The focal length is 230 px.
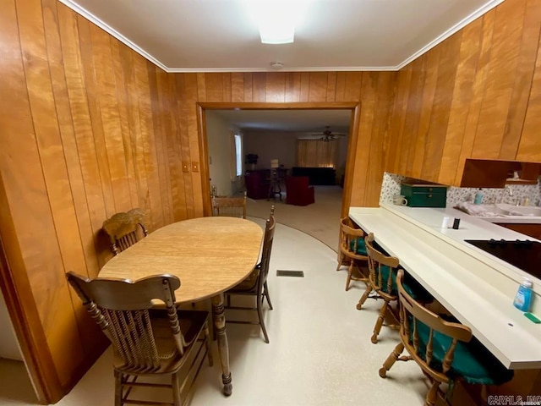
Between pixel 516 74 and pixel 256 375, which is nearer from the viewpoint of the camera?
pixel 516 74

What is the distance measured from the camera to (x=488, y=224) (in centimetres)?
193

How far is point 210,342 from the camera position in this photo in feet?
5.29

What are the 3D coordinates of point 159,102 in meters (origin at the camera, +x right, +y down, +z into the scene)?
(-1.15, -1.04, 2.37)

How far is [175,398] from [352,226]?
2.18 m

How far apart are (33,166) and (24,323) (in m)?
0.82

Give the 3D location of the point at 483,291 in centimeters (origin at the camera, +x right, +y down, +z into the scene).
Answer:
(121, 50, 129)

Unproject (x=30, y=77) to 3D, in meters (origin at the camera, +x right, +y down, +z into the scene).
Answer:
(-1.25, -0.65, 1.19)

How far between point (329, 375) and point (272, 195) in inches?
225

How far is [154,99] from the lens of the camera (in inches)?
90.0

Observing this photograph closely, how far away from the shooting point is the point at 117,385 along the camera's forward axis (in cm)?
114

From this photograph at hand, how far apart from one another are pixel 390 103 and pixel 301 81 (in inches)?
38.4

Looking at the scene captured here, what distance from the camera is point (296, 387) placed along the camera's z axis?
4.64 feet

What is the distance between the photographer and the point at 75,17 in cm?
144

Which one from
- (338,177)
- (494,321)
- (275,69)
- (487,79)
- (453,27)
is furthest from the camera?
(338,177)

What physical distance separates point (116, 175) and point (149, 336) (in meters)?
1.33

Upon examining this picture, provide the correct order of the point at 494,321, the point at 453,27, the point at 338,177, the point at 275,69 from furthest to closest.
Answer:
the point at 338,177, the point at 275,69, the point at 453,27, the point at 494,321

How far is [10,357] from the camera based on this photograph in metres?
1.57

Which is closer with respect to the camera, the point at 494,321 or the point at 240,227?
the point at 494,321

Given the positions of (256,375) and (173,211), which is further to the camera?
(173,211)

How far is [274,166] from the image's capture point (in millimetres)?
8812

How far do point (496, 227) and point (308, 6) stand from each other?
2.17 meters

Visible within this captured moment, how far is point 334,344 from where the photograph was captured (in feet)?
5.68
